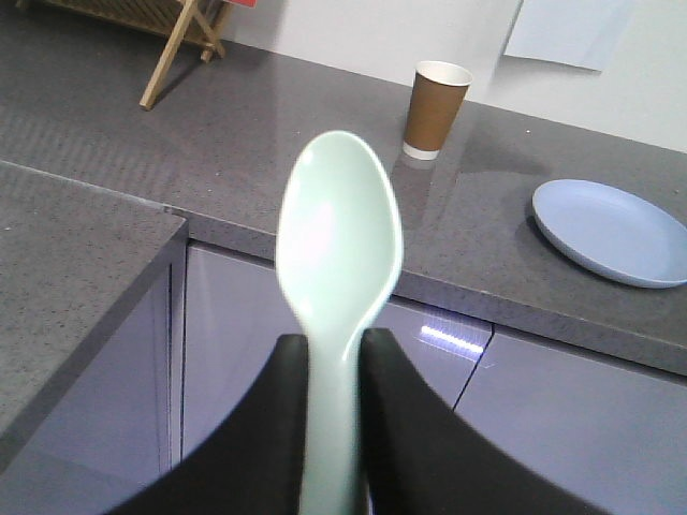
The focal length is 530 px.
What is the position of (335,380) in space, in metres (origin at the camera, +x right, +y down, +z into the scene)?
(0.001, 0.031, 0.113)

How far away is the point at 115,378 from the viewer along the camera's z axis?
24.15 inches

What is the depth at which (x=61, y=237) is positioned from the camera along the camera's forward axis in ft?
1.829

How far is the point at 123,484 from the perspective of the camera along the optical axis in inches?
29.12

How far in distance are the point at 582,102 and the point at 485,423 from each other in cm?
66.0

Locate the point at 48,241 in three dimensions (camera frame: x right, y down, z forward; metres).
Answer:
(-0.291, 0.006, 0.550)

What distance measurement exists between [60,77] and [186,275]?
41.0cm

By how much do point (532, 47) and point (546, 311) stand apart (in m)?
0.564

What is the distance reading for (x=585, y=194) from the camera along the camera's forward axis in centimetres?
79.4

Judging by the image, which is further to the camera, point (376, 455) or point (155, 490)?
point (376, 455)

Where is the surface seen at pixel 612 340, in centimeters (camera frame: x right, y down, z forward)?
(31.6, 11.8, 60.1)

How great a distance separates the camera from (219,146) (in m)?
0.758

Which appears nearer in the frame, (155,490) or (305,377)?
(155,490)

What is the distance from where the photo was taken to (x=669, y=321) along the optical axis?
24.23 inches

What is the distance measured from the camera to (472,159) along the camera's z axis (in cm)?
86.3

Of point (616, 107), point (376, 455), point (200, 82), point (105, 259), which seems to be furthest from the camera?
point (616, 107)

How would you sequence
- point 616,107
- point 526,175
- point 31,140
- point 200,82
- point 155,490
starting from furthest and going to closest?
point 616,107 → point 200,82 → point 526,175 → point 31,140 → point 155,490

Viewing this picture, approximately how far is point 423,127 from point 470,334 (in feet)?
1.057

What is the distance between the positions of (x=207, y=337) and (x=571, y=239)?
517 millimetres

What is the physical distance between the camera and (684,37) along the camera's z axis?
3.058 ft

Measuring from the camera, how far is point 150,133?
0.757 m

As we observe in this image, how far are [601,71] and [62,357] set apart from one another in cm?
100.1

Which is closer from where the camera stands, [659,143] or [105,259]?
[105,259]
